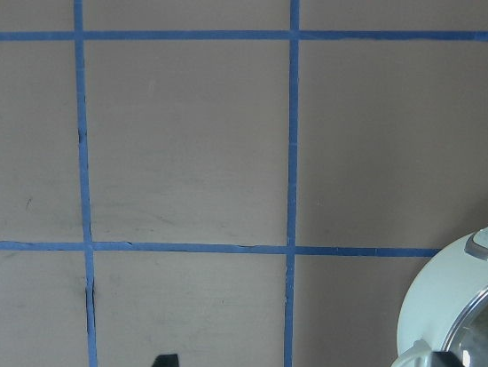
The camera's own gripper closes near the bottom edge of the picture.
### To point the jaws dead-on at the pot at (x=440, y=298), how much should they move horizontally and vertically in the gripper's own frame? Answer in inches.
It's 5.6 inches to the right and 1.6 inches down in the gripper's frame.

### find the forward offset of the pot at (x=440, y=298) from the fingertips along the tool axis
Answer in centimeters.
20.8 centimeters along the approach axis.

